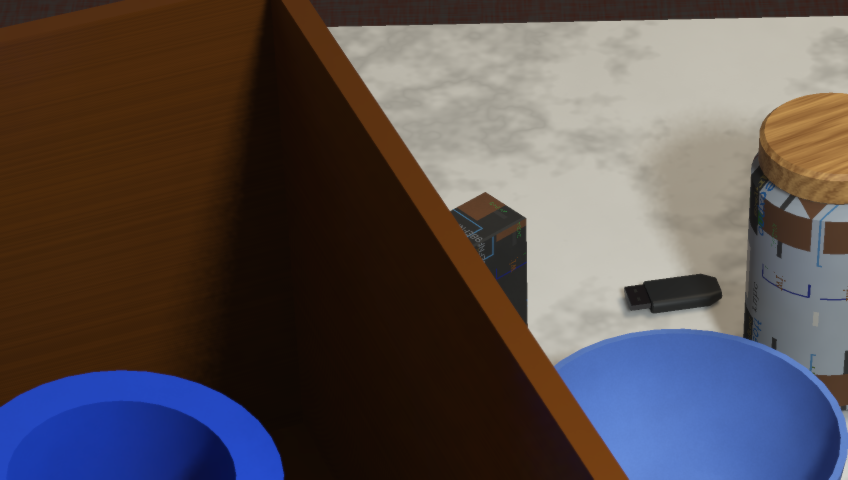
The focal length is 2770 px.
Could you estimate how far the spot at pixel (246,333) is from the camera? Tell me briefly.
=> About 112.7 cm from the camera.
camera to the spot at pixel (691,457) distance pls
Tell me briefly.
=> Roughly 113.4 cm.
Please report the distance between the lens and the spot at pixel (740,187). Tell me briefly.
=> It's about 129.5 cm away.
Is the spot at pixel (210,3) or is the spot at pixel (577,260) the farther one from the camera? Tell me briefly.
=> It would be the spot at pixel (577,260).
